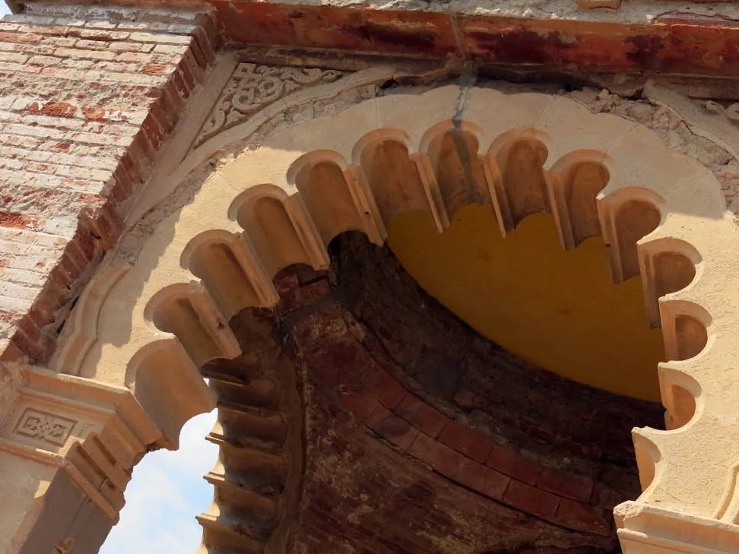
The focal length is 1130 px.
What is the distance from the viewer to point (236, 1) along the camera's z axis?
5.06 meters

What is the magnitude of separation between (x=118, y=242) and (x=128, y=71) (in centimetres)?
84

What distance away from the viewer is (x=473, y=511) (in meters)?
7.53

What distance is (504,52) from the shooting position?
190 inches

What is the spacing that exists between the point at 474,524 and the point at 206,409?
3374 mm

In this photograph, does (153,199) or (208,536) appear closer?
(153,199)

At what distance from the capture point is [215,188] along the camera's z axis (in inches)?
186

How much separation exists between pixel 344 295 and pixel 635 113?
3047 millimetres

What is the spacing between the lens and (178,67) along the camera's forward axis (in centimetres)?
499

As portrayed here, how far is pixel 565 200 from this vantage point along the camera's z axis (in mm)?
4701

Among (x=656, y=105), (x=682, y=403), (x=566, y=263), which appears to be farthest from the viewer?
(x=566, y=263)

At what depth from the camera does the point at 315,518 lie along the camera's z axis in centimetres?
768

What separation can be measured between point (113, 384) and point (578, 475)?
4.14 meters

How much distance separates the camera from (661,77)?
4.68m

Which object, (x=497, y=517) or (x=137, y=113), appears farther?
(x=497, y=517)

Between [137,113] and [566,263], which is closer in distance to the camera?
[137,113]

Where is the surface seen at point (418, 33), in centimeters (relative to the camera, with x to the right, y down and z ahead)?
(21, -104, 487)

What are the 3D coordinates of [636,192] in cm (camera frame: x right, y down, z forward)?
(101, -32, 435)

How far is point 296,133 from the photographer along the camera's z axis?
4.82 metres

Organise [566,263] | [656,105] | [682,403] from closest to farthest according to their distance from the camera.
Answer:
[682,403], [656,105], [566,263]

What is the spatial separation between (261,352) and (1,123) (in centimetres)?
267

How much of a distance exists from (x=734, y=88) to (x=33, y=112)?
9.69 feet

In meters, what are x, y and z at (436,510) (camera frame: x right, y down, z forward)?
(0.45, 1.57, 7.61)
